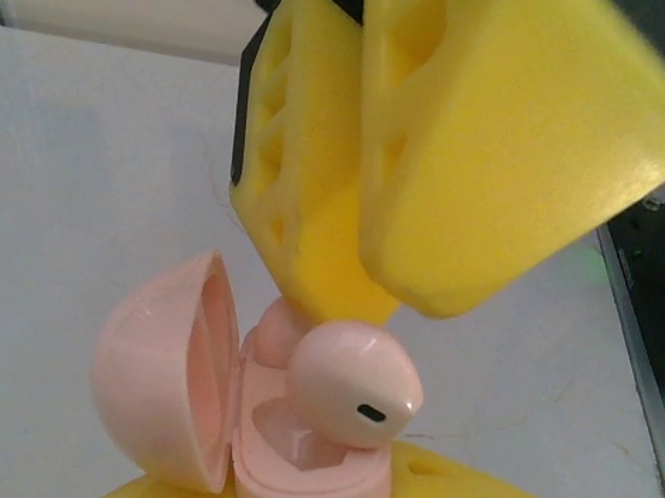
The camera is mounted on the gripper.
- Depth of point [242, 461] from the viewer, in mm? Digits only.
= 67
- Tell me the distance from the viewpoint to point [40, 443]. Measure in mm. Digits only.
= 247
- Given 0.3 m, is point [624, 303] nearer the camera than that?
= no
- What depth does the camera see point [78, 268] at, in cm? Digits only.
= 34.4
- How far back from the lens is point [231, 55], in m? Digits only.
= 0.695
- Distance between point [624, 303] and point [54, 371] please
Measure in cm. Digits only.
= 35.5
